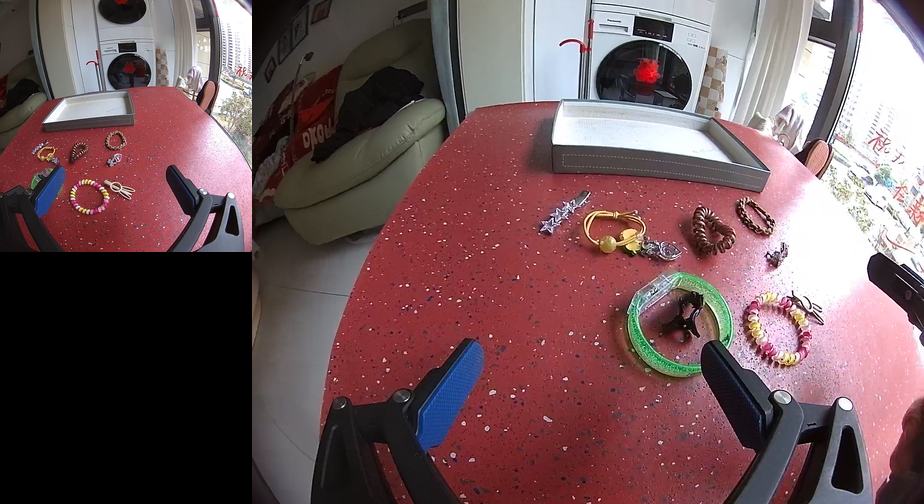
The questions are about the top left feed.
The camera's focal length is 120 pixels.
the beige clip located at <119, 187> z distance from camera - 189 mm
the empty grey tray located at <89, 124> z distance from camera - 325 mm
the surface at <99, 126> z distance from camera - 332 mm
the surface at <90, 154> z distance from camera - 256 mm
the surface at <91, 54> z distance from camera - 1131 mm
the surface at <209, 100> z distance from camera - 715 mm
